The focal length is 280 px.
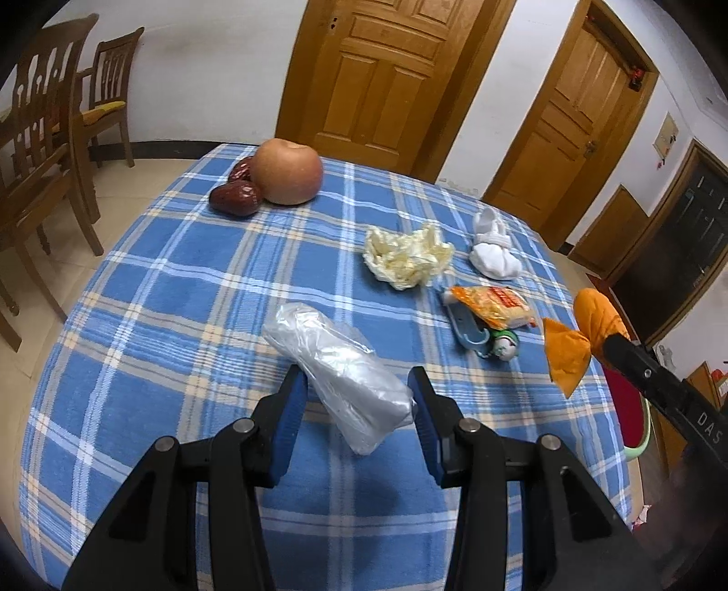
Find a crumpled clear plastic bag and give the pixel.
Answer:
(339, 371)

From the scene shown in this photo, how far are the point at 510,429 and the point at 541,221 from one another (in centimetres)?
243.3

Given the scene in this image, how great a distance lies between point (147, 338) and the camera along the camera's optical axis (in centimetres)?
14.0

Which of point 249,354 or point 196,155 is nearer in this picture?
point 249,354

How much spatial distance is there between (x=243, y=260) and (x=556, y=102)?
2159 millimetres

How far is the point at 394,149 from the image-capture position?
159.0 cm

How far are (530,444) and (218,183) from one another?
340 mm

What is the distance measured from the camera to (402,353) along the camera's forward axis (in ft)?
0.62

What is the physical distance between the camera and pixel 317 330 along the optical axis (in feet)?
0.35

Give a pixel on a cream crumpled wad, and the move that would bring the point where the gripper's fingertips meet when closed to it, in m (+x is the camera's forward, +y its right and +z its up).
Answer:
(407, 255), offset (0.070, 0.035, 0.068)

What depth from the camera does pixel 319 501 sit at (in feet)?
0.38

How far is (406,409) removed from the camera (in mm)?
101

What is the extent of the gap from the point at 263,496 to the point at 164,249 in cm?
19.7

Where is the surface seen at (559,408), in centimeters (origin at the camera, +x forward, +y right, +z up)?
(19.3, 18.1, -9.8)

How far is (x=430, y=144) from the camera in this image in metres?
1.46

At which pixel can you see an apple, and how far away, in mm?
[288,172], 229 mm

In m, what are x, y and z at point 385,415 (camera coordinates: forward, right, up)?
(0.102, 0.009, -0.044)

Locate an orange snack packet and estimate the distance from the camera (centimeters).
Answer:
[492,307], 20.0 centimeters

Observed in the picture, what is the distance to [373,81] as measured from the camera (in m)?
1.25

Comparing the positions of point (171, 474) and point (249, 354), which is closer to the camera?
point (171, 474)

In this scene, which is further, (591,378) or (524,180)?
(524,180)

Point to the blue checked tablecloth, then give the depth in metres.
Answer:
(182,291), 0.170 metres
